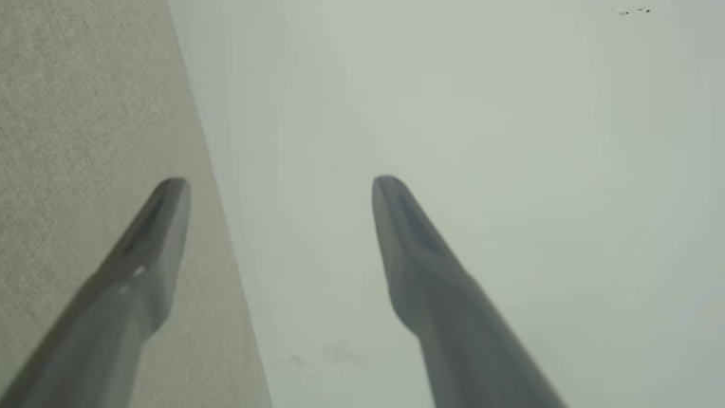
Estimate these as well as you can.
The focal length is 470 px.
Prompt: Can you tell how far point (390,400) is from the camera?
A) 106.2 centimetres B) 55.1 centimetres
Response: A

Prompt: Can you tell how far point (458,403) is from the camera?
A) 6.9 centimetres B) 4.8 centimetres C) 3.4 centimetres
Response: A

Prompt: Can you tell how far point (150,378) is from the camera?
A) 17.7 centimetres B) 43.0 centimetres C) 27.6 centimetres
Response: C

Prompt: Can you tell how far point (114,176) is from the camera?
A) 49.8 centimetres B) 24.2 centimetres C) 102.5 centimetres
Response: B

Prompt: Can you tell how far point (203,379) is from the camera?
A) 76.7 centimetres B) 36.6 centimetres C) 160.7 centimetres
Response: B

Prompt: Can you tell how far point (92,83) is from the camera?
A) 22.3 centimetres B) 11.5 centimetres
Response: A

